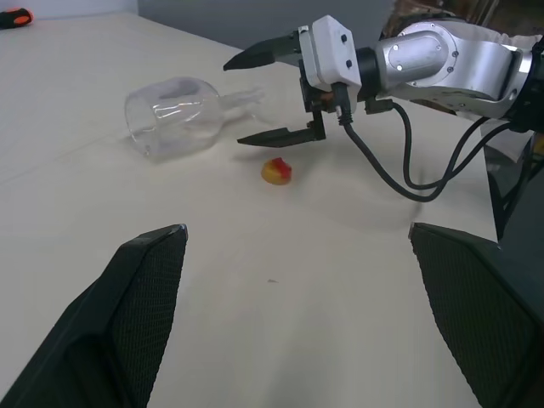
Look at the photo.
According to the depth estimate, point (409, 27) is 11.3 in from the camera.
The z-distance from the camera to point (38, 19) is 25.8 in.
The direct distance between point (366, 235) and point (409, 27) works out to 7.4 in.
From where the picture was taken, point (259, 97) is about 19.7 in away.
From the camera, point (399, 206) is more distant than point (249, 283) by 4.2 in.
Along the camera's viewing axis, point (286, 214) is 12.3 in out.
